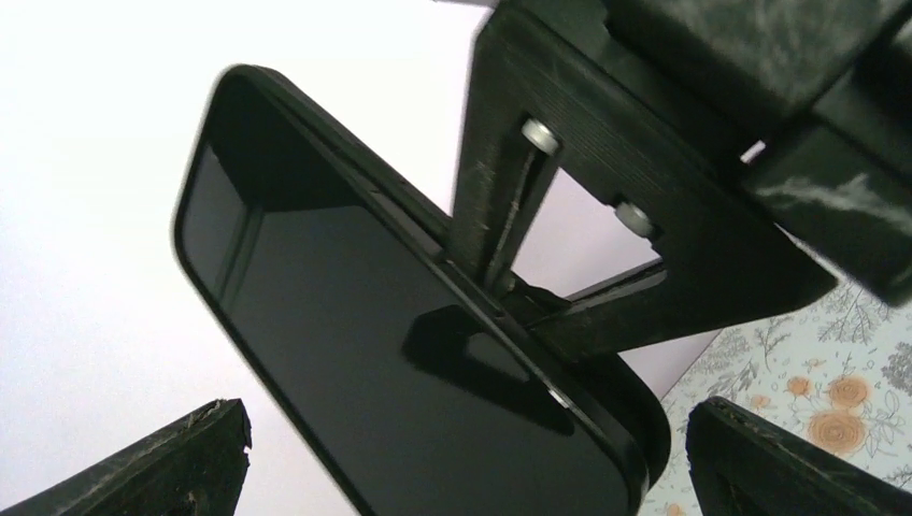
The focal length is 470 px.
Question: distance from fingertips to the phone seen at (451, 425)? Roughly is fine.
Answer: 9 millimeters

